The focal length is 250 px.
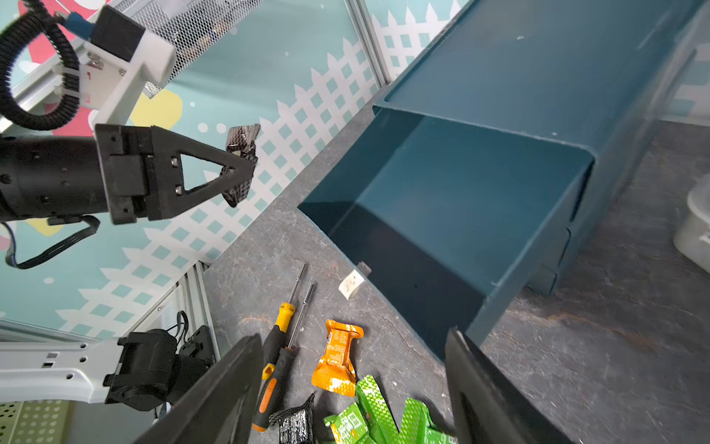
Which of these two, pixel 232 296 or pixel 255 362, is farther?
pixel 232 296

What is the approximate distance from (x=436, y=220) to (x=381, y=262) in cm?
6.5

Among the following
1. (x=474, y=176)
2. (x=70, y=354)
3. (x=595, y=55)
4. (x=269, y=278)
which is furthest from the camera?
(x=269, y=278)

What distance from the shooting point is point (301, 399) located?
1.175ft

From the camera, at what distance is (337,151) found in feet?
2.18

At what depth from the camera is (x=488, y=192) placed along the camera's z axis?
22.5 centimetres

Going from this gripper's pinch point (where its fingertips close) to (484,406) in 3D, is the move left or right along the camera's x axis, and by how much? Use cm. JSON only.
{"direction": "right", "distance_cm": 4.0}

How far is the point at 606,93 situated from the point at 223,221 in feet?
2.38

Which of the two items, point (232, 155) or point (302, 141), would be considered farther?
point (302, 141)

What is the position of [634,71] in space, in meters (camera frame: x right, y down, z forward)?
(0.173, -0.081, 0.150)

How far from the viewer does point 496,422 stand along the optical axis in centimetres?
6.9

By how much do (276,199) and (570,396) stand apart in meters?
0.63

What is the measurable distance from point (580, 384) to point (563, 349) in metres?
0.03

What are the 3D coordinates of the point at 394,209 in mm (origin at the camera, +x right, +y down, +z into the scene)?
(48, -5, 267)

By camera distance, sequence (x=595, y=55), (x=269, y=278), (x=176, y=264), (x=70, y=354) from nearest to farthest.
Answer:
(x=595, y=55)
(x=70, y=354)
(x=269, y=278)
(x=176, y=264)

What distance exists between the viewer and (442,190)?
0.819ft

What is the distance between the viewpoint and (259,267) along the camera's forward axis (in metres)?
0.55

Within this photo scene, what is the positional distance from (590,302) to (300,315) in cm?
38.7

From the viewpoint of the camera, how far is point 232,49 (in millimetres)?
535

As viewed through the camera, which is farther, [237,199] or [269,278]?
[269,278]

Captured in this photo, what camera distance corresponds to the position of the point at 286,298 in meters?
0.47

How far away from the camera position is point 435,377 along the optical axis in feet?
0.98

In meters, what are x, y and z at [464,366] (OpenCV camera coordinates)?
(0.039, 0.048, 0.084)

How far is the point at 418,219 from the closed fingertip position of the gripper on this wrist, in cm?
17.3

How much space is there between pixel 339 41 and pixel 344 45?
0.056 feet

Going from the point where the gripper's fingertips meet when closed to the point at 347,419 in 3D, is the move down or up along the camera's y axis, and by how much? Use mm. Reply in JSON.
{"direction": "down", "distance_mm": 182}

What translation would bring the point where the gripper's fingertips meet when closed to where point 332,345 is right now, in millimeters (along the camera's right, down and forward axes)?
(-24, 126, 265)
